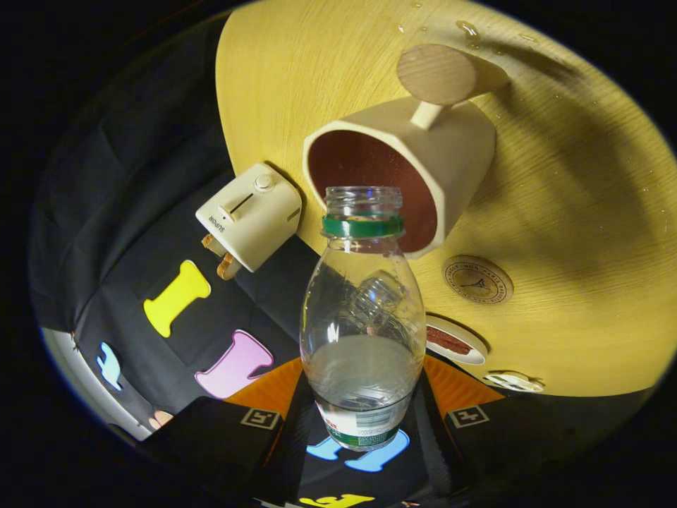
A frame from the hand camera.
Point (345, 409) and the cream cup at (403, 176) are 16.9 cm apart.
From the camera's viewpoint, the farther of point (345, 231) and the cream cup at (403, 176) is the cream cup at (403, 176).
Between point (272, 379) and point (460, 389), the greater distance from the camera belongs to point (272, 379).
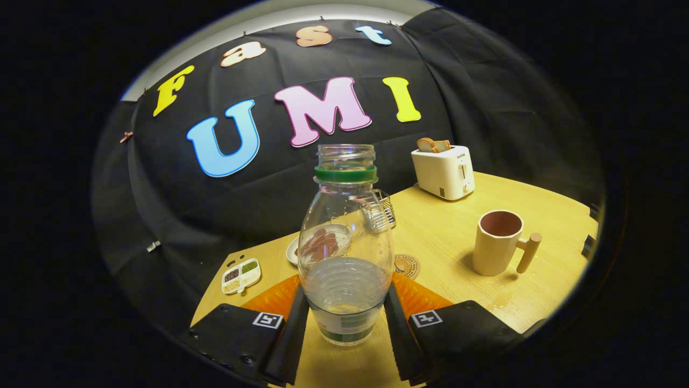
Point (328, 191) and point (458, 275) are 28.0 cm apart.
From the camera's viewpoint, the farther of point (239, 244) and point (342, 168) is point (239, 244).
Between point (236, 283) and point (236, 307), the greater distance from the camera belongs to point (236, 283).
